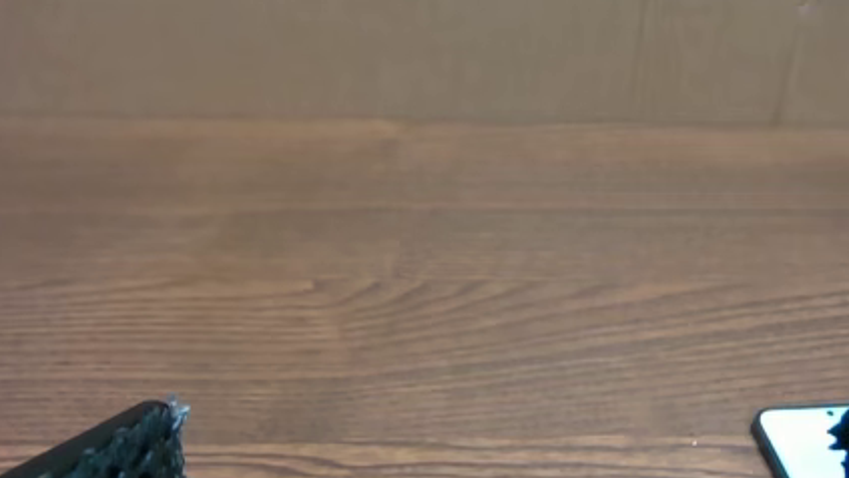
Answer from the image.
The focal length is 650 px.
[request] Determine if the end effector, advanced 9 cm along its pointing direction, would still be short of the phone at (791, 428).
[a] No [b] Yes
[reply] b
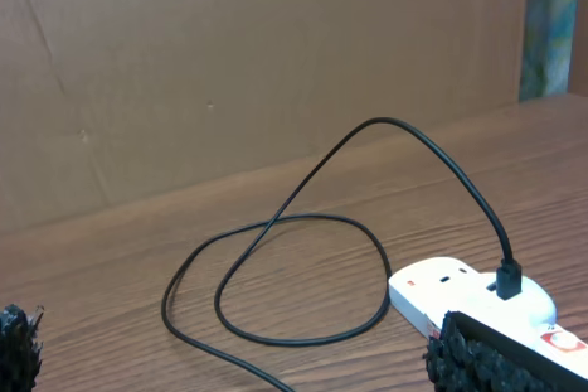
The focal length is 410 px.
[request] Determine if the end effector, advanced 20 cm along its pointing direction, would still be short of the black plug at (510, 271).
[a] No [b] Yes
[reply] a
